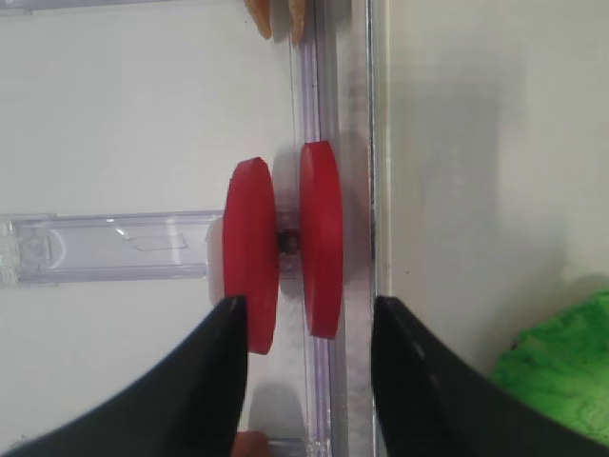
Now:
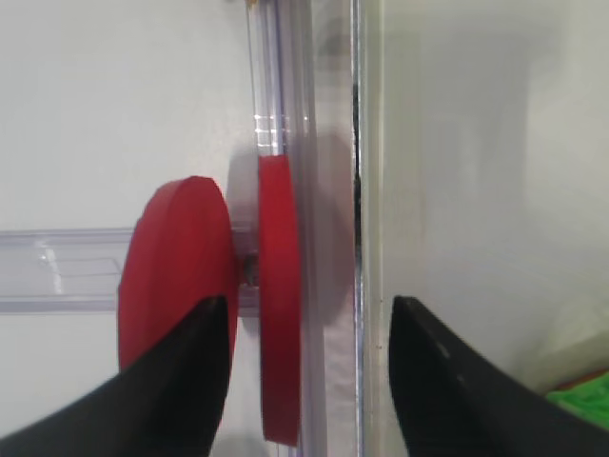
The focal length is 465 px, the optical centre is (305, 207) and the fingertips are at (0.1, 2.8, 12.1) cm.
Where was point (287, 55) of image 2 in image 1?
[321, 82]
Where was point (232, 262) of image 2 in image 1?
[275, 236]
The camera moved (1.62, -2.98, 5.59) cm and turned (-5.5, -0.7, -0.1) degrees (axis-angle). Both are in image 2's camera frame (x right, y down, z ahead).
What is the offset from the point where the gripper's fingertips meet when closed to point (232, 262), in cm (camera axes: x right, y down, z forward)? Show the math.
Match in image 1: (275, 236)
Lens distortion: small
With the camera's turn undone = (275, 236) rotated by (5.5, 0.7, 0.1) degrees = (281, 191)
Disparity in y = 191 - 262 = -71 px
Pixels from centre = 191 - 207 = -16 px
Depth = (focal length * move down - pixels from centre * move ahead) / disparity = (465 * (-2.98) - (-16) * 5.59) / (-71) = (-1385.7 - (-89.44)) / (-71) = -1296.26 / (-71) = 18.3 cm
Right of the camera = (x - centre x) * depth / focal length = (232 - 305) * 18.3 / 465 = -2.9 cm
Down from the camera = (y - centre y) * depth / focal length = (262 - 207) * 18.3 / 465 = 2.2 cm
Offset = (right, down, depth) - fingertips = (-2.9, 2.2, 18.3) - (0.1, 2.8, 12.1) = (-3.0, -0.6, 6.2) cm
Would closing now pinch that exact spot? no
